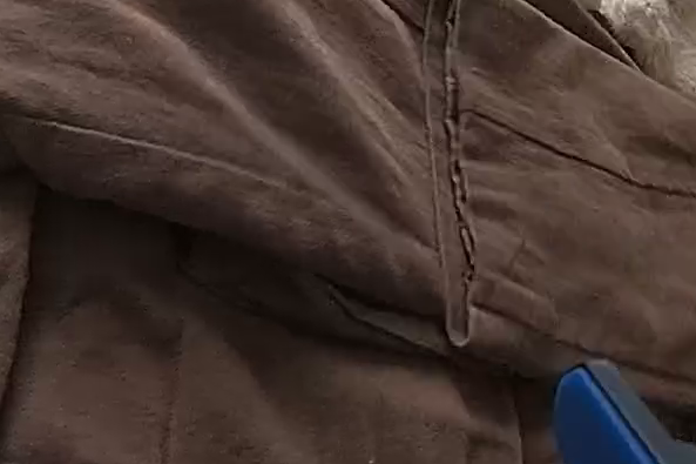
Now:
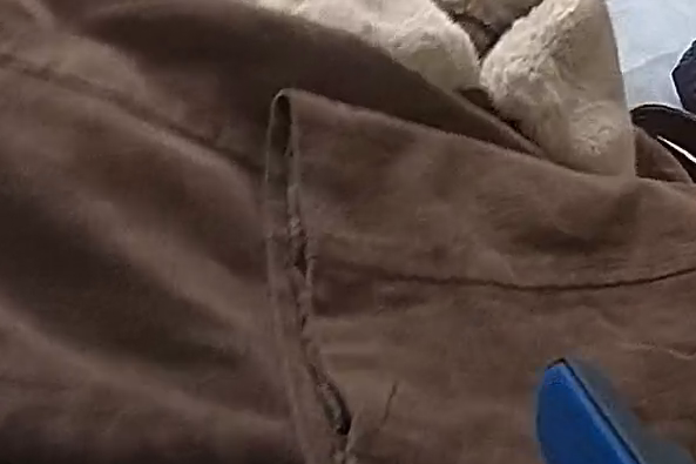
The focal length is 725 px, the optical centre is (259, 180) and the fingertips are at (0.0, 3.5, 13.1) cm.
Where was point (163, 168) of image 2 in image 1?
[350, 1]
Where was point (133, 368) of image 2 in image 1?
[325, 167]
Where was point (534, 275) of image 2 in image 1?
[645, 174]
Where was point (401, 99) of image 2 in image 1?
out of view
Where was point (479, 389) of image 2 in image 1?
[597, 258]
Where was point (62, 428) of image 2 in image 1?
[263, 206]
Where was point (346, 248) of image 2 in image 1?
[494, 108]
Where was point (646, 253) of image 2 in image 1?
out of view
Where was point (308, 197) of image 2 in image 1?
[462, 60]
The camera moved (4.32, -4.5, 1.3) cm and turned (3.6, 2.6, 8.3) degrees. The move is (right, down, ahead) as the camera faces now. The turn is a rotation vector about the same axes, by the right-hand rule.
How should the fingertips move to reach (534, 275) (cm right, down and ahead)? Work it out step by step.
Same point in image 1: (645, 174)
Lens distortion: too large to triangulate
Depth: about 27.6 cm
Right of the camera: about 11.1 cm
Down from the camera: about 3.8 cm
From the fingertips = (right, down, depth) - fingertips = (11.1, 3.8, 27.6) - (0.0, 3.5, 13.1) = (11.1, 0.3, 14.5) cm
If I closed now, would that point be between the fingertips? no
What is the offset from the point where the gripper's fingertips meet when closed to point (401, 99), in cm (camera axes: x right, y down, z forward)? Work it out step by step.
Same point in image 1: out of view, so can't triangulate
Depth: about 29.6 cm
Right of the camera = (x - centre x) * depth / focal length = (401 - 259) * 29.6 / 725 = 5.8 cm
Down from the camera = (y - centre y) * depth / focal length = (99 - 180) * 29.6 / 725 = -3.3 cm
From the fingertips = (right, down, depth) - fingertips = (5.8, -3.3, 29.6) - (0.0, 3.5, 13.1) = (5.8, -6.8, 16.5) cm
If I closed now, would that point be between the fingertips? no
